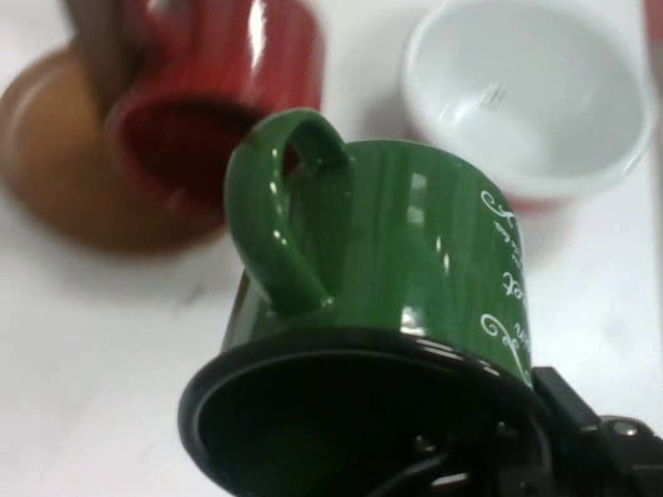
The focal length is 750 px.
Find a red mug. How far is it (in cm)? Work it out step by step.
Location: (234, 48)
Edge pixels: (135, 84), (319, 102)
Span in the image = √((319 - 135)² + (102 - 84)²) = 185 px
True span ≈ 8.5 cm
Distance = focal length · true span / span in the image = 750 · 8.5 / 185 = 34.5 cm
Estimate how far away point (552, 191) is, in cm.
42.2
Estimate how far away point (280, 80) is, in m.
0.339
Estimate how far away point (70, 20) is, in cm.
31.9
